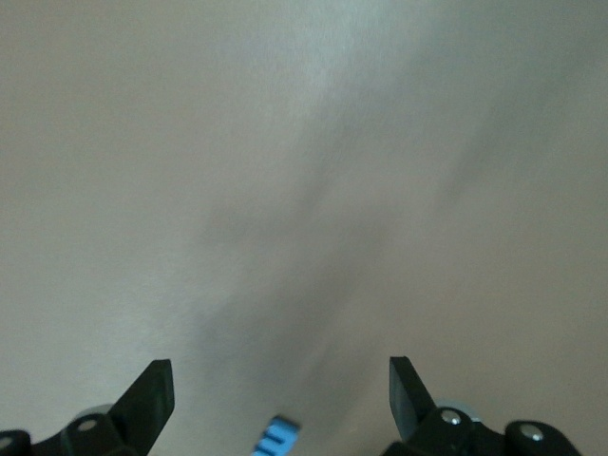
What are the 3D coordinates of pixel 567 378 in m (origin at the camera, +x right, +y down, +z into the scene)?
(0.204, 0.116, 0.284)

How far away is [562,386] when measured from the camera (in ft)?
0.937

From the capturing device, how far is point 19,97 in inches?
9.58

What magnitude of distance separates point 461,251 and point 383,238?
0.189 feet

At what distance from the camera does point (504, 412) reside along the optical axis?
0.290 meters

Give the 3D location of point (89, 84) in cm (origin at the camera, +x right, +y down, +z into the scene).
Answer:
(-14.4, -9.7, 24.2)

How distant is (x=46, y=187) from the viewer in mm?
255

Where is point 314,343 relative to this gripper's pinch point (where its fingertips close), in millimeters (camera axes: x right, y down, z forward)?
(17, 27, 115)

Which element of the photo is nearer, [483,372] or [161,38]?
[161,38]

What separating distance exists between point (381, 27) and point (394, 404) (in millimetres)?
220

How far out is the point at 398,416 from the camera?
134 mm

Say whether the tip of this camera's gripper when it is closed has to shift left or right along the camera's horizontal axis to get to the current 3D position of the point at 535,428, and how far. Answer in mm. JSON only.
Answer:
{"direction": "right", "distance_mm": 70}

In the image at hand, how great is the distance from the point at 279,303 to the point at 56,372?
184 mm

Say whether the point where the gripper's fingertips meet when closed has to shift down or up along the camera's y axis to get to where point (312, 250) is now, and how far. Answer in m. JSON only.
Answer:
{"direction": "up", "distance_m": 0.045}

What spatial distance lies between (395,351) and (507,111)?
0.189 metres

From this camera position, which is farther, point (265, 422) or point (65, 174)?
point (265, 422)

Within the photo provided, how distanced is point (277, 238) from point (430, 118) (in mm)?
133

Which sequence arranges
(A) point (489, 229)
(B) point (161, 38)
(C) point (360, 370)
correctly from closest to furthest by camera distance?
(B) point (161, 38) < (A) point (489, 229) < (C) point (360, 370)

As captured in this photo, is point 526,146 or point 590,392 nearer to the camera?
point 526,146

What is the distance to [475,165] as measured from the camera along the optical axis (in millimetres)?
253

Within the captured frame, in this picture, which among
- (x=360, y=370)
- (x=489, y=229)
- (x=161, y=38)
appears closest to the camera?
(x=161, y=38)

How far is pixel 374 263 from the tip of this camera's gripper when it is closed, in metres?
0.124

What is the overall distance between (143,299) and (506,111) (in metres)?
0.289

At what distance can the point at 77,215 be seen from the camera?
259 millimetres

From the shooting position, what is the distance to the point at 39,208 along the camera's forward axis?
0.846 feet

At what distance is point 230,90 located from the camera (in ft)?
0.798

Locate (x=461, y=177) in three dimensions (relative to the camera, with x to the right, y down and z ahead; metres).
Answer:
(0.108, -0.036, 0.254)
